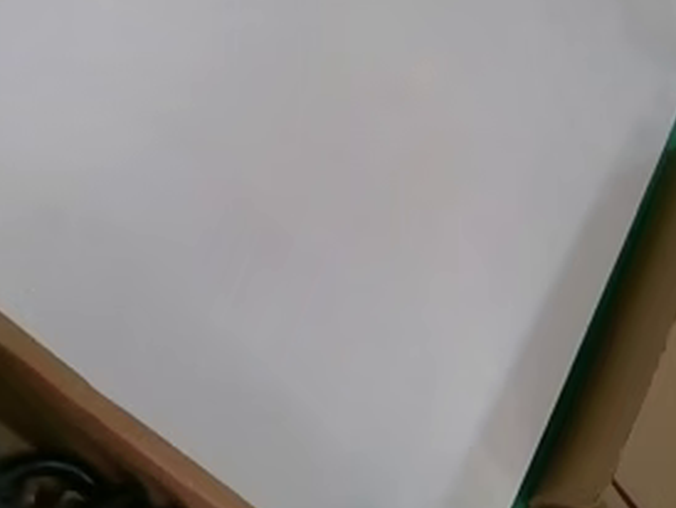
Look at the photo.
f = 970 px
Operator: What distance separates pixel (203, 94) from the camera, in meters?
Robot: 0.340 meters.
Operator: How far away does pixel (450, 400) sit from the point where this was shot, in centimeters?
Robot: 39.3 centimeters.
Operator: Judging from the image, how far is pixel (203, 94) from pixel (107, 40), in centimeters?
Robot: 4.0 centimeters.
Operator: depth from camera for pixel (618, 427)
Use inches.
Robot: 16.1 inches.
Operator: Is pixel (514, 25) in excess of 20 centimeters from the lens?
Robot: Yes.
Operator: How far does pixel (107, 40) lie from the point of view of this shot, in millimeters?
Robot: 316 millimeters.
